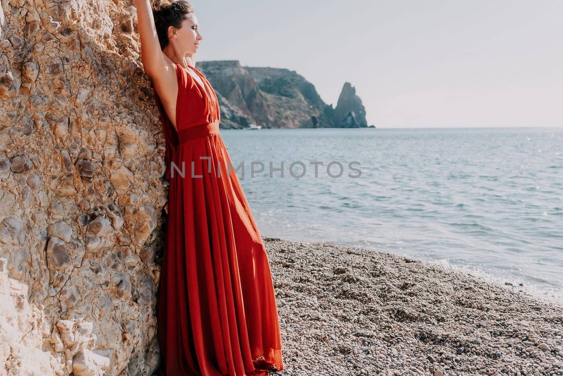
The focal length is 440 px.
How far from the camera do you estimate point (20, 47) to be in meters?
2.39

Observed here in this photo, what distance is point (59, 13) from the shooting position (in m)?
2.53

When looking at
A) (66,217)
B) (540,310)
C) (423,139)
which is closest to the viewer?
(66,217)

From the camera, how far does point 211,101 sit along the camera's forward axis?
317 centimetres

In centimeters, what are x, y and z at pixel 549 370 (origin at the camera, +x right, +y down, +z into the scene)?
(204, 139, 357)

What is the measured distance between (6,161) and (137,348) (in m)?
1.40

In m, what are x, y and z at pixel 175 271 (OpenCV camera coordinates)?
(-0.72, 0.56, 2.96)

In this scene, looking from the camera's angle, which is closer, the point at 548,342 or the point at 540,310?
the point at 548,342

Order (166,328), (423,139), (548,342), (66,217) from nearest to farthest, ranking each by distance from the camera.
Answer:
(66,217), (166,328), (548,342), (423,139)

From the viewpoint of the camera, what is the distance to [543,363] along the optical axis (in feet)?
12.0

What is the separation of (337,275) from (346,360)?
6.58 ft

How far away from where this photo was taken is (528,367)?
3.61 metres

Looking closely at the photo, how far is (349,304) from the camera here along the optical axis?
466 centimetres

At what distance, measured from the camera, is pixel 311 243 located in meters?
8.22

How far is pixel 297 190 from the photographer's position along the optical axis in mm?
15688

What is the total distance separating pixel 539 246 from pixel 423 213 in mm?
3286

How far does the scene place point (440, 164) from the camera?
92.2 feet

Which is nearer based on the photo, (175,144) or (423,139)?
(175,144)

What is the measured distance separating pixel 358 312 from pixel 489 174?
1926 cm

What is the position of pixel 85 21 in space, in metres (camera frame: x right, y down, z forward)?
(-1.26, -1.07, 2.72)

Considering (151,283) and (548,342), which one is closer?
(151,283)

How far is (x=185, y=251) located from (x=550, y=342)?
330 cm

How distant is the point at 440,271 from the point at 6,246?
219 inches
